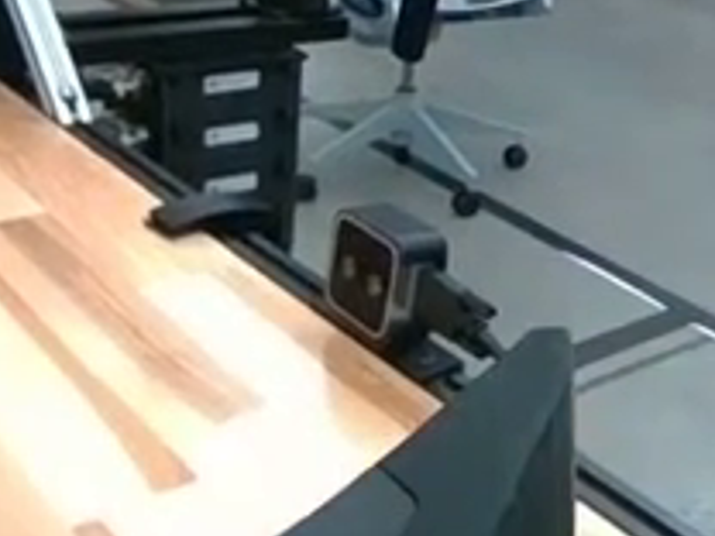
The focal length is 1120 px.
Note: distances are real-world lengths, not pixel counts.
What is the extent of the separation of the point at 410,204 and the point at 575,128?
0.72 meters

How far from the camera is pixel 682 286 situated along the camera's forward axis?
7.170ft

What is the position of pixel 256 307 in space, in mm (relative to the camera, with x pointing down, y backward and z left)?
(17, -524, 43)

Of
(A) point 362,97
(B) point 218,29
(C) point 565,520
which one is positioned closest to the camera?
(C) point 565,520

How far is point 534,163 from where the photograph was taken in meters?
2.76

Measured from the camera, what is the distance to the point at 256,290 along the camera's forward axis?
537 millimetres

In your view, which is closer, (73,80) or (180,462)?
(180,462)

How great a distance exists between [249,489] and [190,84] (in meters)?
0.51

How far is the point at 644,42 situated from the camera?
3875 millimetres

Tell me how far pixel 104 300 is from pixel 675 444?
139.1 cm

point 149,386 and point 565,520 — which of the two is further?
point 149,386

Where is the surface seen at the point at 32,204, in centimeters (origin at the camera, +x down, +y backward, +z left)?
(-3.4, -61.5, 16.2)

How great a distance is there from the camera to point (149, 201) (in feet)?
2.06

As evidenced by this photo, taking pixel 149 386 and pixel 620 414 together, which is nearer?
pixel 149 386

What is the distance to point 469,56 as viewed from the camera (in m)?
3.59

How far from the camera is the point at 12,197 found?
0.62 metres

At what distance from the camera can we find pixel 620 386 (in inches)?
74.34

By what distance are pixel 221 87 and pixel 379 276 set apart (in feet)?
1.44

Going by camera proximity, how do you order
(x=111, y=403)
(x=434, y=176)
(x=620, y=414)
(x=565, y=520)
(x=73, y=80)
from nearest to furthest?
(x=565, y=520)
(x=111, y=403)
(x=73, y=80)
(x=620, y=414)
(x=434, y=176)

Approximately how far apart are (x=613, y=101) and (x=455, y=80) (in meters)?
0.48

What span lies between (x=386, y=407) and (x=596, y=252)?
193.3cm

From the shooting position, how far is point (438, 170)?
2.71 m

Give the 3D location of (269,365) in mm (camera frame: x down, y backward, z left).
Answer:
(40, -480, 33)
